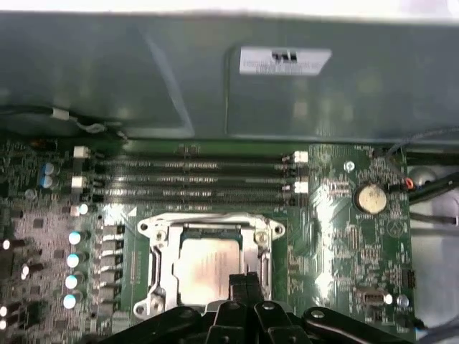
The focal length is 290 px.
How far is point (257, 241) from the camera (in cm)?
19.3
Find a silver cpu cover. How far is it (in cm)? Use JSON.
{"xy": [191, 266], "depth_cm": 19.0}
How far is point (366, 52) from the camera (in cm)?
9.3
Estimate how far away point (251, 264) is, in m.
0.19
